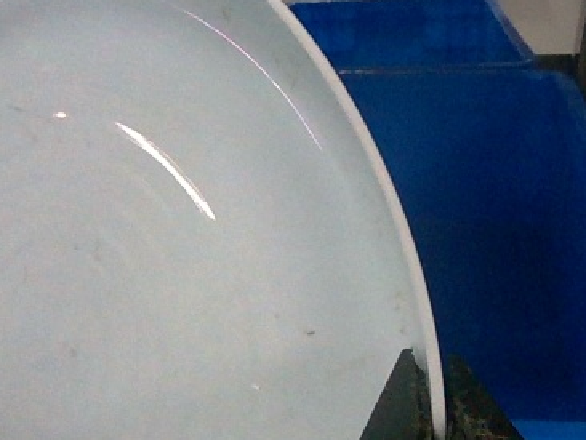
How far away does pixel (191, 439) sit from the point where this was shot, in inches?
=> 4.9 in.
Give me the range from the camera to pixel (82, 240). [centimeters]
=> 13.2 cm.
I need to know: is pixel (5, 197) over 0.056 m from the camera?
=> Yes.
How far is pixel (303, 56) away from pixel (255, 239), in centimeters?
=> 3.6 cm.
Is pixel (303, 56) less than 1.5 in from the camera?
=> No.
